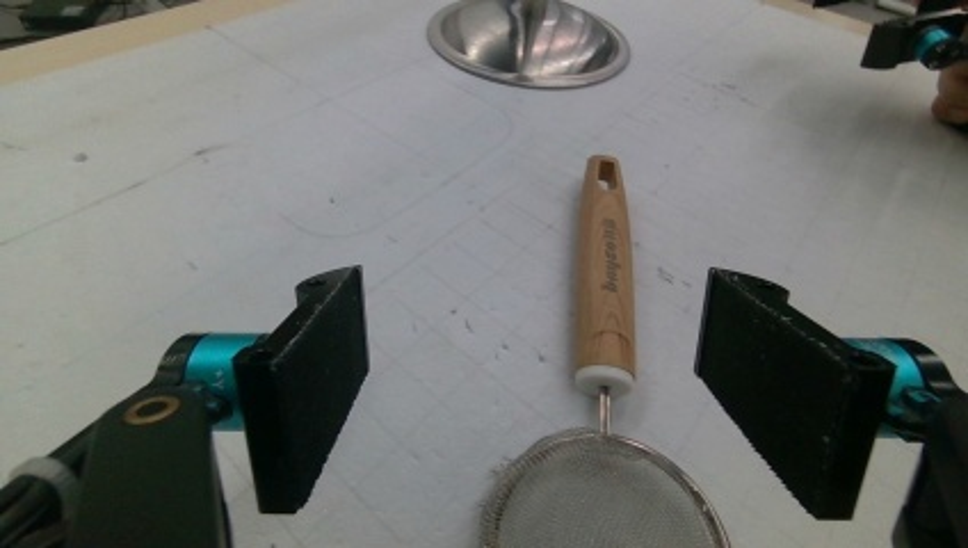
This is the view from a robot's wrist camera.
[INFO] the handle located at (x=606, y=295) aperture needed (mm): 21
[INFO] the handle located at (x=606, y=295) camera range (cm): 18.8
